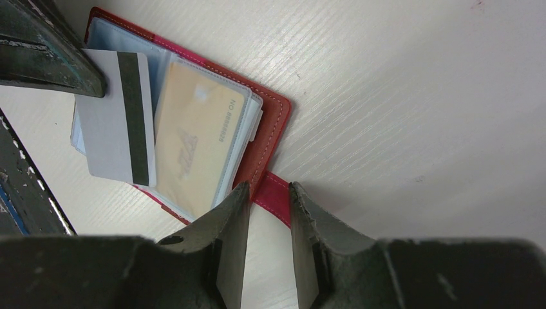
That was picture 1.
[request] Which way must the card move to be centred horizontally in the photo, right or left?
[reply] right
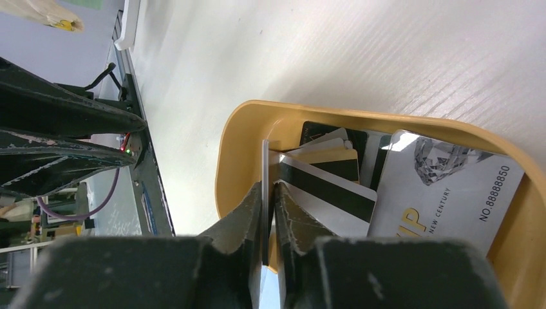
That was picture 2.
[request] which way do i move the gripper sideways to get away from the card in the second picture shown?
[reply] left
